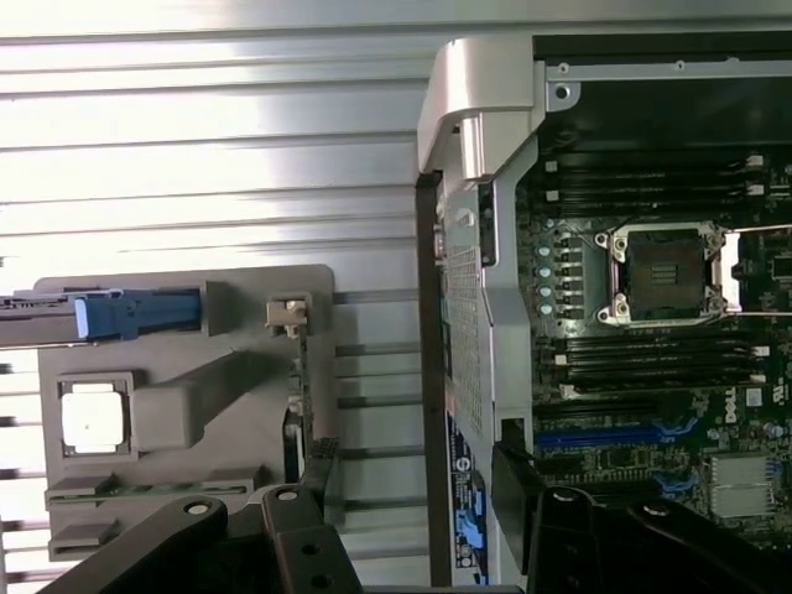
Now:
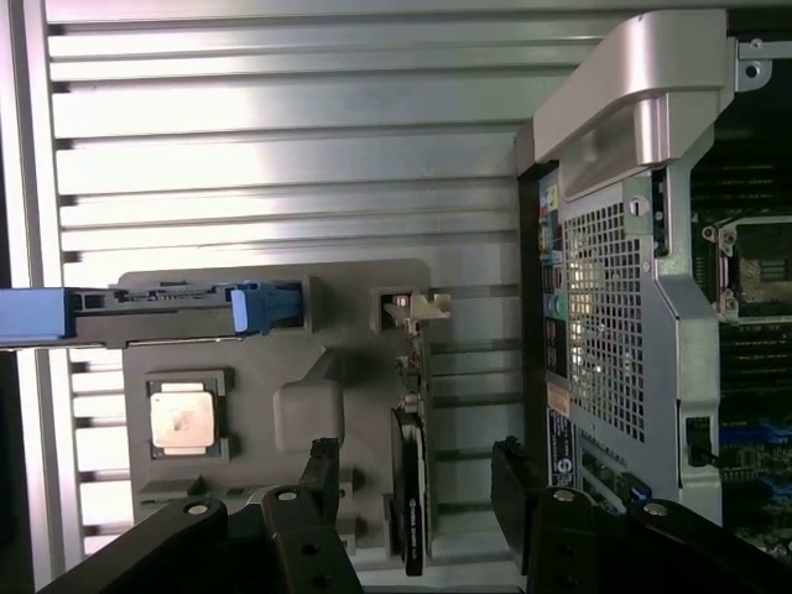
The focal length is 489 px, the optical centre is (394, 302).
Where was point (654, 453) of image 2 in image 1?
[485, 452]
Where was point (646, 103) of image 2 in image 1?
[468, 121]
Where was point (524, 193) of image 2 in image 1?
[421, 201]
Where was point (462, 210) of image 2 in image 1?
[366, 218]
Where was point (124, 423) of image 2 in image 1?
[40, 423]
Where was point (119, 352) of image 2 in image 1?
[34, 354]
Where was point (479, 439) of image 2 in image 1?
[390, 439]
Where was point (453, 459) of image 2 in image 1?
[362, 458]
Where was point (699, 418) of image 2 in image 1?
[514, 420]
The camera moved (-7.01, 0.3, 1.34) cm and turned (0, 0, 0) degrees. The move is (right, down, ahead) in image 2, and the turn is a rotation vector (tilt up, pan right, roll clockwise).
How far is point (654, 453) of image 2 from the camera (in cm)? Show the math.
Same point in image 1: (485, 452)
Lens distortion: small
Corrected for the turn = (485, 452) rotated by (0, 0, 0) degrees = (485, 452)
Disparity in x = 485 - 654 = -169 px
Pixels from centre = 485 - 394 = 91 px
Depth = (focal length * move right - pixels from centre * move ahead) / disparity = (489 * (-7.01) - 91 * 1.34) / (-169) = (-3427.89 - 121.94) / (-169) = -3549.83 / (-169) = 21.0 cm
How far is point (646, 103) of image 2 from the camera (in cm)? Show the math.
Same point in image 1: (468, 121)
Lens distortion: small
Corrected for the turn = (468, 121) rotated by (0, 0, 0) degrees = (468, 121)
Disparity in x = 468 - 646 = -178 px
Pixels from centre = 468 - 394 = 74 px
Depth = (focal length * move right - pixels from centre * move ahead) / disparity = (489 * (-7.01) - 74 * 1.34) / (-178) = (-3427.89 - 99.16) / (-178) = -3527.05 / (-178) = 19.8 cm
